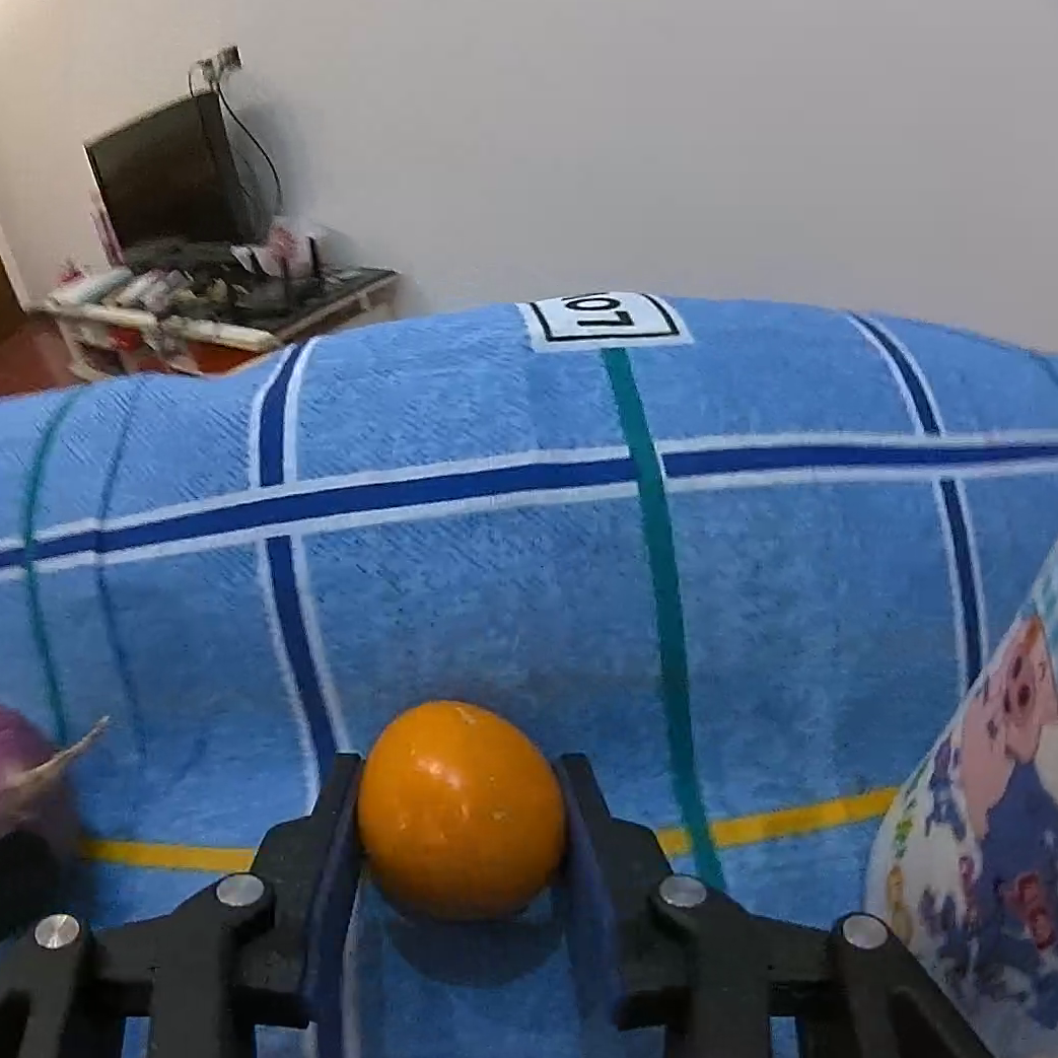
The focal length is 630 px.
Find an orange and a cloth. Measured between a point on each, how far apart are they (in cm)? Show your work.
Orange: at (461, 812), depth: about 9.4 cm
Cloth: at (511, 510), depth: about 12.6 cm
Difference in the image plane: about 5.3 cm
Depth difference = 12.6 - 9.4 = 3.2 cm
Straight-line distance = sqrt(difference in the image plane^2 + depth difference^2) = sqrt(5.3^2 + 3.2^2) = 6.2 cm
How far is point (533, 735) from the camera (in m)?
0.131
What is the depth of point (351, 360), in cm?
14.4
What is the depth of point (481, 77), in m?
0.798
